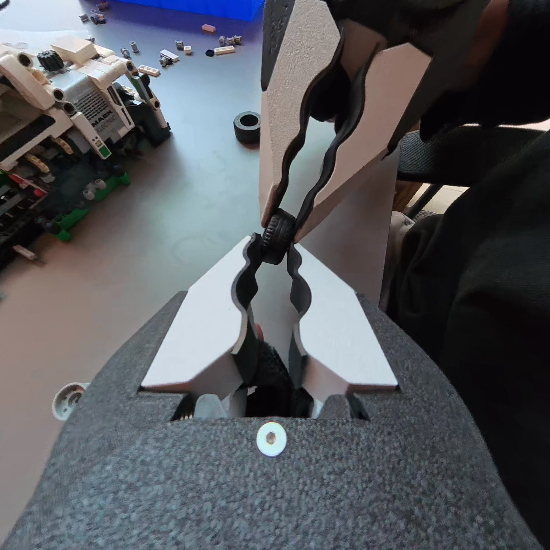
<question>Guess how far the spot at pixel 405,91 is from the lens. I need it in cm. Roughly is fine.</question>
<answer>11</answer>
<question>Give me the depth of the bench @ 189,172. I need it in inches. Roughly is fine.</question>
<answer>9</answer>
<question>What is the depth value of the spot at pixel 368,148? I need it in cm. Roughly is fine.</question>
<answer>12</answer>
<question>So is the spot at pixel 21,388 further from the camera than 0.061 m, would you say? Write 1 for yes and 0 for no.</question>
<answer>1</answer>
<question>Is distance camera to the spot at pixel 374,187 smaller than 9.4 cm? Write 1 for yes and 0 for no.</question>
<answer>0</answer>
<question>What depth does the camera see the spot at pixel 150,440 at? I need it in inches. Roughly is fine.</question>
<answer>2</answer>
